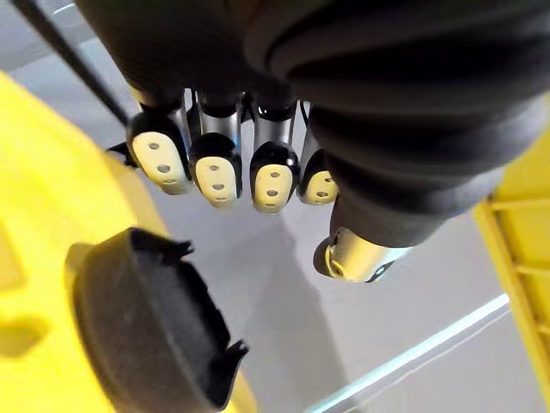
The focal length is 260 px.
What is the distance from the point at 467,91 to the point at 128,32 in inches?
2.77

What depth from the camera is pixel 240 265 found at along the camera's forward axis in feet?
2.673

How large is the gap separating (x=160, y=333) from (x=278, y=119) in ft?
0.392

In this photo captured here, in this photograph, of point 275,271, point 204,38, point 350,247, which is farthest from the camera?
point 275,271

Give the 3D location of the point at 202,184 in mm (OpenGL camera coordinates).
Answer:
(-35, 13, -116)

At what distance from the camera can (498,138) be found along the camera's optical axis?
4.8 cm

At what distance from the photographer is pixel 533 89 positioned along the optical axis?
39mm

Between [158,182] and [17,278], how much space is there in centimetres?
7.4

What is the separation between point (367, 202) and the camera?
0.068 metres

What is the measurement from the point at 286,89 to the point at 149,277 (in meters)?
0.146

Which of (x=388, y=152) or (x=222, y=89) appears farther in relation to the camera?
(x=222, y=89)

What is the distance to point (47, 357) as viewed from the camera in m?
0.110

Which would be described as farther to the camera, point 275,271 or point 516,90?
point 275,271

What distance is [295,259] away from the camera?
85.2cm

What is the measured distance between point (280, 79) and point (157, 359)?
0.462 ft

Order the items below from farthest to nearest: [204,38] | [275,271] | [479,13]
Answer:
[275,271] → [204,38] → [479,13]

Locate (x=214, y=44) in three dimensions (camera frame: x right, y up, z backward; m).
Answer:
(-0.016, 0.041, -0.063)

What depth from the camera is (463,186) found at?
0.059 meters

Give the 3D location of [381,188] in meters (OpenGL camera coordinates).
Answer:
(0.025, 0.007, -0.065)

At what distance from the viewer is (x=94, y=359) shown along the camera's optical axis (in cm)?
13.6

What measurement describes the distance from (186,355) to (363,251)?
116mm

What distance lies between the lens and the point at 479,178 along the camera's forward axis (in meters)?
0.058

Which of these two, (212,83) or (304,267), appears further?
(304,267)
